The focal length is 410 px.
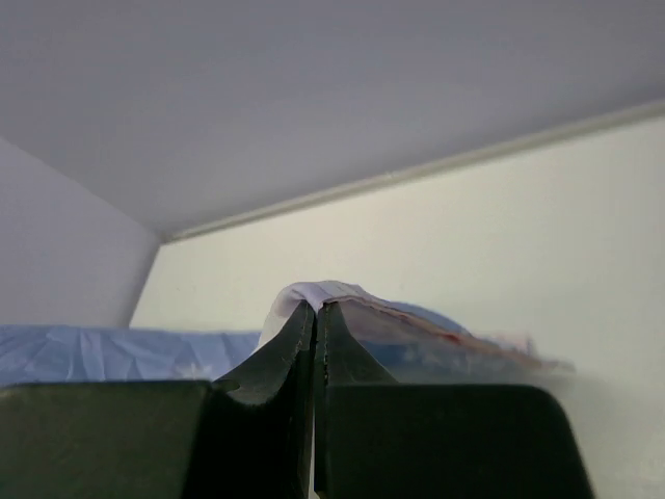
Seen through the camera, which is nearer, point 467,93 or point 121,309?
point 467,93

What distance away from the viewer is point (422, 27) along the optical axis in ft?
1.601

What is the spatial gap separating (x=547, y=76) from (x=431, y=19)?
16.8 centimetres

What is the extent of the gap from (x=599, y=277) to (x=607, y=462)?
18.8cm

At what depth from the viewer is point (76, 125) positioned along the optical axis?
726 mm

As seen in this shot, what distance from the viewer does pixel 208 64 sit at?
0.577 metres

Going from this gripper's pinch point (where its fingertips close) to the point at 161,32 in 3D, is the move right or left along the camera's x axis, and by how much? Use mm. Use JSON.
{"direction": "left", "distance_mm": 226}

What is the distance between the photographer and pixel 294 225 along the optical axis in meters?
0.775

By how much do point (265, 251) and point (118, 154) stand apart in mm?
337

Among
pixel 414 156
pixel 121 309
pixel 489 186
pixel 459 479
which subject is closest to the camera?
pixel 459 479

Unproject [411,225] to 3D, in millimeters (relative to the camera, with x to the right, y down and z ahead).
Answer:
(118, -42, 626)

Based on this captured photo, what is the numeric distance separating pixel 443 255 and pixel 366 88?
0.256m

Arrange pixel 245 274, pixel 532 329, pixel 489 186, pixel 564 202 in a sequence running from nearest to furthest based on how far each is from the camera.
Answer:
1. pixel 532 329
2. pixel 564 202
3. pixel 489 186
4. pixel 245 274

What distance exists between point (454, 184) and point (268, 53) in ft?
1.070

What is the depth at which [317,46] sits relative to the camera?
1.735 feet

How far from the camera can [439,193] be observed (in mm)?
631

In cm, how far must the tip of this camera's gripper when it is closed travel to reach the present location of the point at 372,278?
46.5

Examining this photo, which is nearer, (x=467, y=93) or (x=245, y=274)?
(x=467, y=93)

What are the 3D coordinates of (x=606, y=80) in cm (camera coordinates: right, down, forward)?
(34.1, -21.6, 50.9)

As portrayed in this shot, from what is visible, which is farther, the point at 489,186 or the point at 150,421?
the point at 489,186

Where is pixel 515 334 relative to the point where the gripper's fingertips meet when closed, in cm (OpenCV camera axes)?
(21.0, 7.3, 31.3)

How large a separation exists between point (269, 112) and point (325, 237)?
0.223 m

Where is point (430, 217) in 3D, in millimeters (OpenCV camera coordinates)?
(143, -52, 614)

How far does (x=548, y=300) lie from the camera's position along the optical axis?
46.3 cm

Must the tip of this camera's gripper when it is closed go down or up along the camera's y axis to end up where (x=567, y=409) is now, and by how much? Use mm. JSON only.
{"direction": "down", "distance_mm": 136}

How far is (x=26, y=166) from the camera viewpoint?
799 mm

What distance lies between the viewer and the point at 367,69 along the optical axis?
54.7cm
